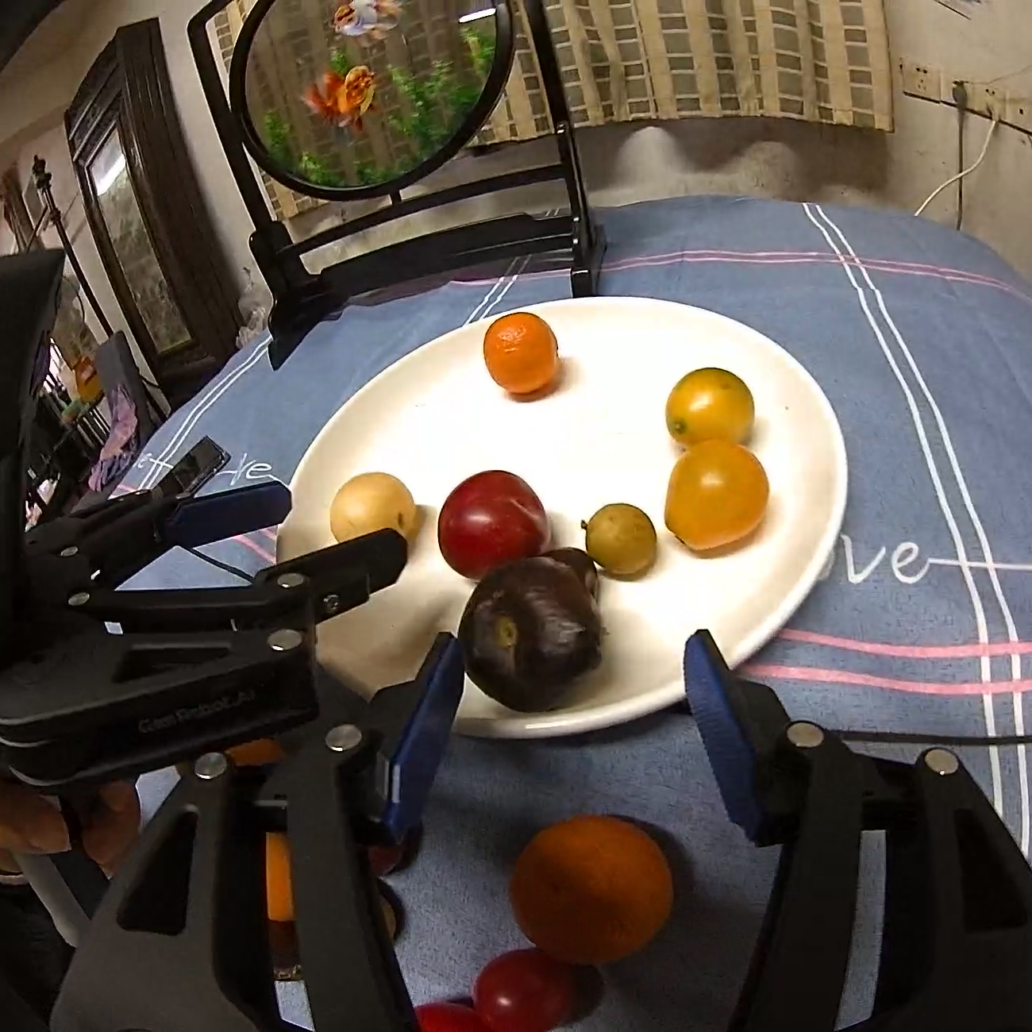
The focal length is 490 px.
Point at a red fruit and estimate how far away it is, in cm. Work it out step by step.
Pixel: (493, 521)
Edge pixels: (439, 543), (539, 500)
Size in the image = √((539 − 439)² + (543 − 500)²) = 109 px
True size ≈ 4.0 cm
Distance from the camera = focal length × true size / size in the image = 490 × 4.0 / 109 = 18.0 cm
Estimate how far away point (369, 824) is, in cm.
6.2
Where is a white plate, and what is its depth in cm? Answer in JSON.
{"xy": [431, 421], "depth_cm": 27.3}
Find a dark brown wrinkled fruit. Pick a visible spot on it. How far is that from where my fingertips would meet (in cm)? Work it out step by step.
Where the fingertips would meet: at (581, 652), depth ≈ 12.9 cm
Dark brown wrinkled fruit: at (528, 632), depth ≈ 12.7 cm
Forward = object depth − fingertip depth = 12.7 − 12.9 = -0.2 cm
Right of the fingertips ≈ -1.4 cm
Down from the fingertips ≈ -0.6 cm
Straight-line distance = √(forward² + right² + down²) = √((-0.2)² + (-1.4)² + (-0.6)²) = 1.5 cm
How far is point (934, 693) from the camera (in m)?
0.12
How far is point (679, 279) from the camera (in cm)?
33.8
